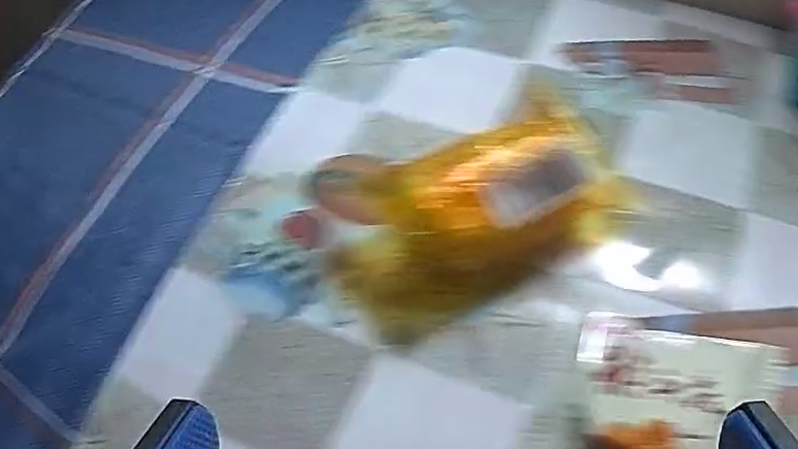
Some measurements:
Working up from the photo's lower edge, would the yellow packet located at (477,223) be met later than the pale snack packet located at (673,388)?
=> yes
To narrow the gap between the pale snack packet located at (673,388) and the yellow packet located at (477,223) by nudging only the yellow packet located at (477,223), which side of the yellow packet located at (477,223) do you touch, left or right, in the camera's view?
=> left
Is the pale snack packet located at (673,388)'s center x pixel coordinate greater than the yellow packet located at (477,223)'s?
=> yes
